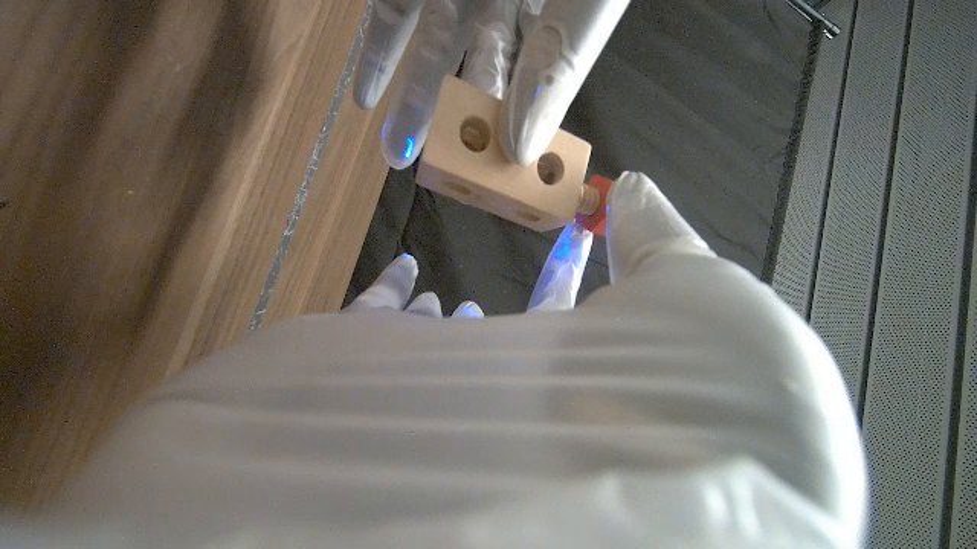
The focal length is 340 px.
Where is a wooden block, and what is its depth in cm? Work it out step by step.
Pixel: (503, 157)
Edges: (431, 129), (580, 189)
Apparent size = sqrt((580 - 431)^2 + (189 - 129)^2) = 161 px
True size: about 5.6 cm
Depth = focal length * true size / apparent size = 340 * 5.6 / 161 = 11.8 cm
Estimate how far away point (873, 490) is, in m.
1.232
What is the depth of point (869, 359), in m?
1.288
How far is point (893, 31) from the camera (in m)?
1.391
